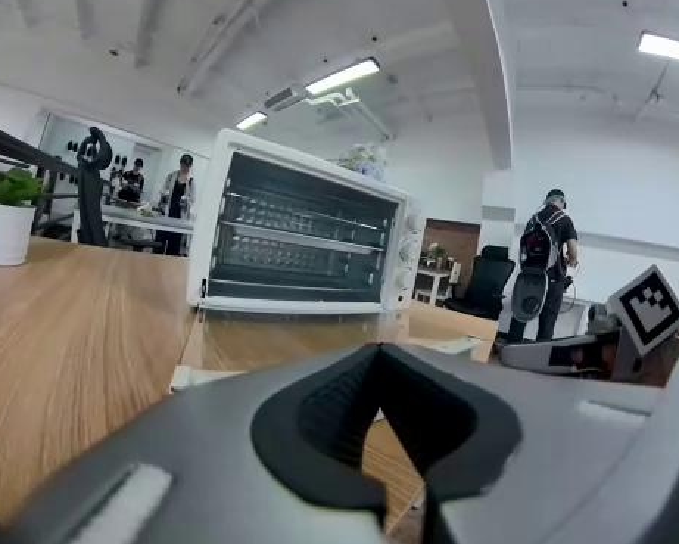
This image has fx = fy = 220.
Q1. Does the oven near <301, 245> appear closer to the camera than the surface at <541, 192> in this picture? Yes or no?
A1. yes

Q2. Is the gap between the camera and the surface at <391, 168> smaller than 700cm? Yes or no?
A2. yes

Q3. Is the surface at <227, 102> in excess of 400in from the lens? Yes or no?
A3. no

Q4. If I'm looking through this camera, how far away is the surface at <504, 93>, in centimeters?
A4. 96.8cm

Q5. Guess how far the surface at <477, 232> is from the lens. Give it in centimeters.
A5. 257.5cm

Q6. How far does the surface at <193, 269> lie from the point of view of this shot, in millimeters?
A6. 297mm

